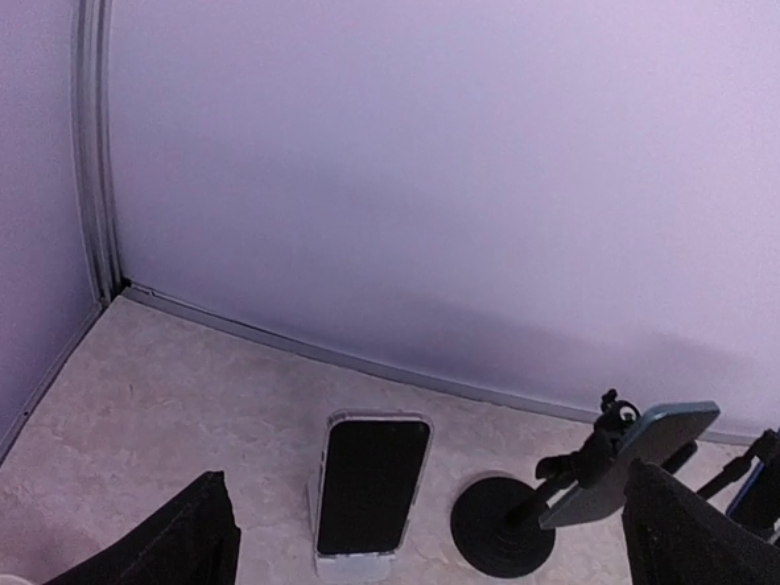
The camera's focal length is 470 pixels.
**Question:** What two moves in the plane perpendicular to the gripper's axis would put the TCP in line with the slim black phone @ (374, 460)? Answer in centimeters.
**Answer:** Move 3.5 centimeters left and 16.4 centimeters down.

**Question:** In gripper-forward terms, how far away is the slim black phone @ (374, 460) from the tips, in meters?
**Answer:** About 0.151 meters, forward only.

